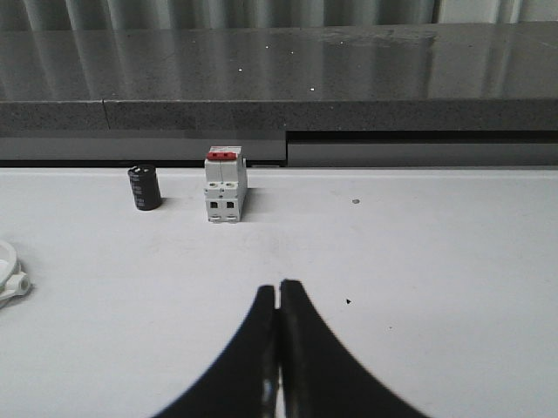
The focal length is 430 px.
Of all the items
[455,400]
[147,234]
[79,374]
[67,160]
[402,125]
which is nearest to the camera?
[455,400]

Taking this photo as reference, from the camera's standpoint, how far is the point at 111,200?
0.523 metres

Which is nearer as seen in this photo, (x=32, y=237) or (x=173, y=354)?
(x=173, y=354)

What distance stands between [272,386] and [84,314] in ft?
1.088

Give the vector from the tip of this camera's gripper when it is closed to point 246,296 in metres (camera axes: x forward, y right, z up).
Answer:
(0.251, -0.029, -0.052)

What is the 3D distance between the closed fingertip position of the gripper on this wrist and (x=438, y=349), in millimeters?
241

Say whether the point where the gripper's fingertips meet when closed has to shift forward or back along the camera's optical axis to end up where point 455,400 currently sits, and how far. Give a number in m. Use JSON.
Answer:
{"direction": "forward", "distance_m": 0.162}

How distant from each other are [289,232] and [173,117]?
22.1 centimetres

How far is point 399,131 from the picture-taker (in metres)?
0.562

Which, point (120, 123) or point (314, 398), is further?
point (120, 123)

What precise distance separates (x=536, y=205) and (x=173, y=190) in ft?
1.391

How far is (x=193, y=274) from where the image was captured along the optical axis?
39.5 cm

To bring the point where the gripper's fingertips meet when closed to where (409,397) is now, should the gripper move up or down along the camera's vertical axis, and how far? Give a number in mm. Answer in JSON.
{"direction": "down", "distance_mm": 97}

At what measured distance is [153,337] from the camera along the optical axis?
1.089ft

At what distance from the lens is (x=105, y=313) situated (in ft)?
1.171

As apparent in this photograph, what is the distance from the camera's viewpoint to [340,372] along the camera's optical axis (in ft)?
0.237

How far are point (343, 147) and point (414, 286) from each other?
0.805 ft

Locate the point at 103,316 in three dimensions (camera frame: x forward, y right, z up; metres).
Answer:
(0.353, -0.141, -0.096)

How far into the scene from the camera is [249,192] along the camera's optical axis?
52.9cm

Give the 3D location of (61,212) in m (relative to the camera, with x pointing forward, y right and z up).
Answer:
(0.503, -0.250, -0.015)

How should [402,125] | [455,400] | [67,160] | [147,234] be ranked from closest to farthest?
[455,400] → [147,234] → [402,125] → [67,160]

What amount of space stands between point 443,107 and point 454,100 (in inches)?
0.57

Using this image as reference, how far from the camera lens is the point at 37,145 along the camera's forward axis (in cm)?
60.6

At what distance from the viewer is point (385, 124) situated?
0.532 m

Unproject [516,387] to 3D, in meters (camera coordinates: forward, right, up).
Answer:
(0.285, 0.158, -0.124)

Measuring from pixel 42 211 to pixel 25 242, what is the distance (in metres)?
0.065

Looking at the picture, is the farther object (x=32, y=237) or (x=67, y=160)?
(x=67, y=160)
